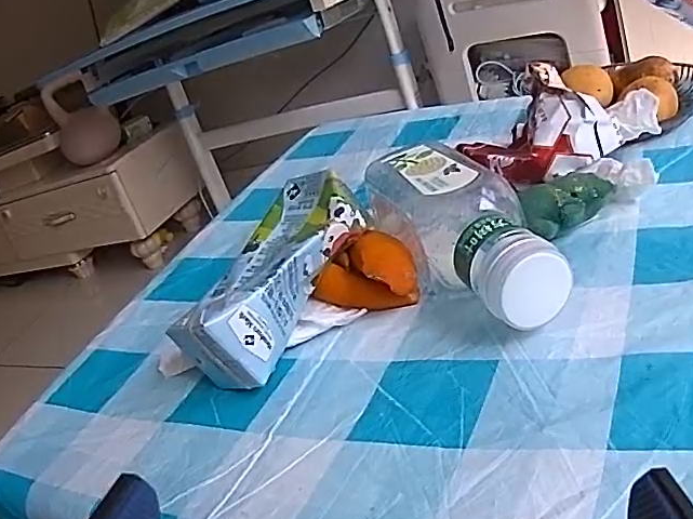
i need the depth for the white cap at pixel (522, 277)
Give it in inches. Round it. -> Approx. 11 inches.
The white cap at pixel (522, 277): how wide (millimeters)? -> Approx. 43 millimeters.
